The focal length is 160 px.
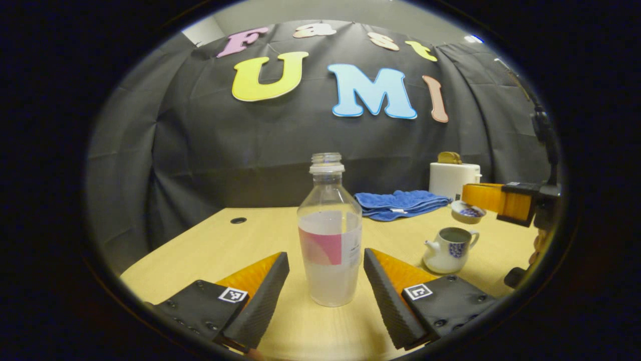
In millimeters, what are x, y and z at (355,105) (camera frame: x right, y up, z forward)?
(138, 343, 540)

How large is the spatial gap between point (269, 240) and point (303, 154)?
0.354 m

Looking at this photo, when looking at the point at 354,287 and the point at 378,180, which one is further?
the point at 378,180

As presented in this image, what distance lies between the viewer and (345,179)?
59.2cm

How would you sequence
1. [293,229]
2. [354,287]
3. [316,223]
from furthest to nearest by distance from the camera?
[293,229]
[354,287]
[316,223]

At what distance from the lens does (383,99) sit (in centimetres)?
54.0

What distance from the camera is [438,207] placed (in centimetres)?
46.2

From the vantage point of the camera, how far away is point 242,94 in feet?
1.642

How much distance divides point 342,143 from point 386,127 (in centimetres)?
20.5

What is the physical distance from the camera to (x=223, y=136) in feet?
1.729

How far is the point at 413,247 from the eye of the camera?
0.275 metres

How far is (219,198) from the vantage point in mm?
575

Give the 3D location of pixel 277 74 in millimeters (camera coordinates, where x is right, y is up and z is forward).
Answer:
(-176, 509, 496)

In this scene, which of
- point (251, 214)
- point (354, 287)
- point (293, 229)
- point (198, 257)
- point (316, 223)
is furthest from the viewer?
point (251, 214)

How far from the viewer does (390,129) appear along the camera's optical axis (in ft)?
1.862

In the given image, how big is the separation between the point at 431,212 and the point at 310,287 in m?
0.484

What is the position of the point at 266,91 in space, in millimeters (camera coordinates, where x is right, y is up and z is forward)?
(-212, 416, 507)

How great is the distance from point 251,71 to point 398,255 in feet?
2.875

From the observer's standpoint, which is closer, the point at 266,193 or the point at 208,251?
the point at 208,251

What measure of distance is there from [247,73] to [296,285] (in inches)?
32.46

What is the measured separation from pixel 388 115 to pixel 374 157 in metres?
0.213

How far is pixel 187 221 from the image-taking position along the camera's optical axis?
1.864ft

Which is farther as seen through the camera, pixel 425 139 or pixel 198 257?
pixel 425 139
